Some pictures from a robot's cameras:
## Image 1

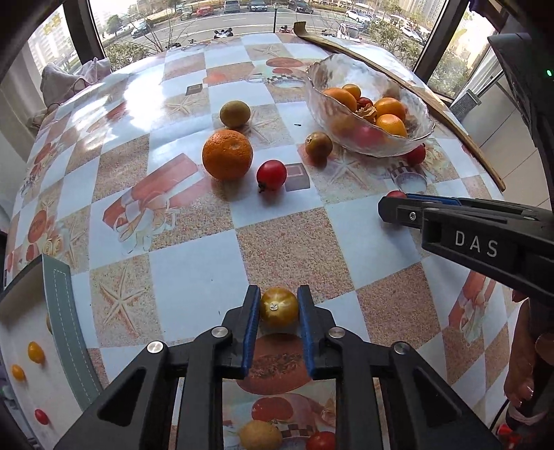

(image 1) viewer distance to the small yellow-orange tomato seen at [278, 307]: 11 cm
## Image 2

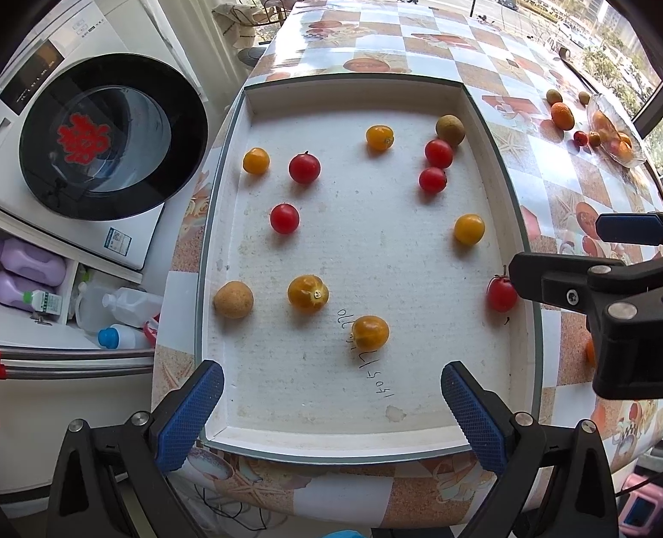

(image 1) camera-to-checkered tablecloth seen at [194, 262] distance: 13 cm
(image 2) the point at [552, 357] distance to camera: 15 cm
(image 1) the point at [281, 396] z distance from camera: 11 cm
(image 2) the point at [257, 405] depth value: 15 cm
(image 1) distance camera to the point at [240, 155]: 13 cm
